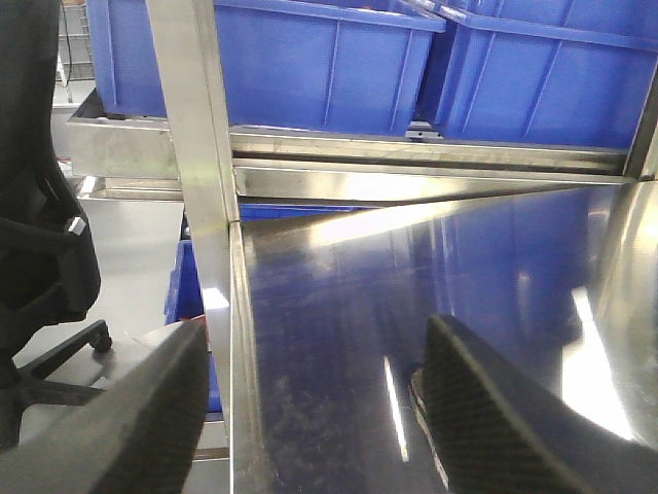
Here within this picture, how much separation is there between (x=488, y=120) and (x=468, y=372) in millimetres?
710

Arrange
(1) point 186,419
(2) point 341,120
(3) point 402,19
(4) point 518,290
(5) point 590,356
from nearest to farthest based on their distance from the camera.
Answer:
1. (1) point 186,419
2. (5) point 590,356
3. (4) point 518,290
4. (3) point 402,19
5. (2) point 341,120

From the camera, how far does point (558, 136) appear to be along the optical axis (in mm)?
773

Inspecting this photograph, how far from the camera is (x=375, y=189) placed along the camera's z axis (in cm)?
66.3

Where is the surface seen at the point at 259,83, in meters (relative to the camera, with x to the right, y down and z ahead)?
(-0.085, -0.188, 0.698)

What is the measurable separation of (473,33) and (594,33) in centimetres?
16.2

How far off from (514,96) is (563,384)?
0.452 metres

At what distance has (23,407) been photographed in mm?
1181

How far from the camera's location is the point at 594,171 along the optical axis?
0.753 meters

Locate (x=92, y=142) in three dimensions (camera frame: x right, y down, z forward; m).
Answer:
(-0.271, -0.092, 0.601)

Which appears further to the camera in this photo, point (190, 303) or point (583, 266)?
point (190, 303)

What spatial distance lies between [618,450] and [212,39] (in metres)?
0.525

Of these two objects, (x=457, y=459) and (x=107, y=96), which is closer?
(x=457, y=459)

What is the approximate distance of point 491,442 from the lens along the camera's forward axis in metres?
0.082

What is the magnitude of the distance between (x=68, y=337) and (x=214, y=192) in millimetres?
1118

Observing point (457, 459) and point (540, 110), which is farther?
point (540, 110)

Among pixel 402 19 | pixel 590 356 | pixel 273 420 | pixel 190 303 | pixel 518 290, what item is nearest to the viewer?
pixel 273 420

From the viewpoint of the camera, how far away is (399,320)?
475 millimetres

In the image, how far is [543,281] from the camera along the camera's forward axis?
1.728ft

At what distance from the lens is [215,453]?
978 millimetres

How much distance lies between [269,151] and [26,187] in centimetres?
73.5

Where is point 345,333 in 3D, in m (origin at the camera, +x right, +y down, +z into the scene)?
(0.022, 0.103, 0.461)

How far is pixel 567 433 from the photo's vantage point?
7.3cm
